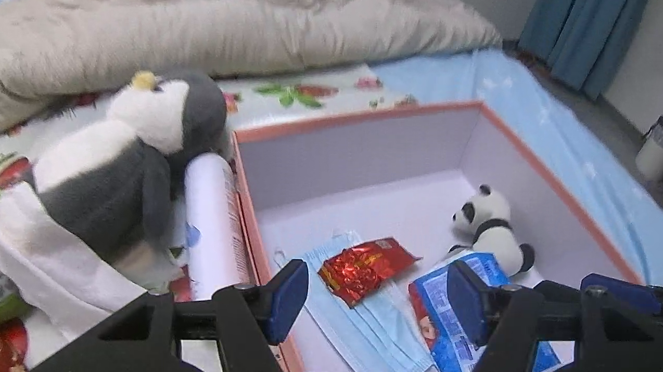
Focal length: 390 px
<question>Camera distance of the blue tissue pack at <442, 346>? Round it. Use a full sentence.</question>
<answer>The blue tissue pack at <442, 346> has a depth from the camera of 35 cm.</answer>
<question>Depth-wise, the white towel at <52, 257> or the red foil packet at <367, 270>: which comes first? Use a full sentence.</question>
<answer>Out of the white towel at <52, 257> and the red foil packet at <367, 270>, closest to the camera is the white towel.</answer>
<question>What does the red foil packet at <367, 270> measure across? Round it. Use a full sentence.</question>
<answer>To grasp the red foil packet at <367, 270>, the gripper must open about 5 cm.</answer>
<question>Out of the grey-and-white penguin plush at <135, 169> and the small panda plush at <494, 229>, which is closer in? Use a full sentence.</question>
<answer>Comparing the grey-and-white penguin plush at <135, 169> and the small panda plush at <494, 229>, the smaller distance from the camera belongs to the grey-and-white penguin plush.</answer>
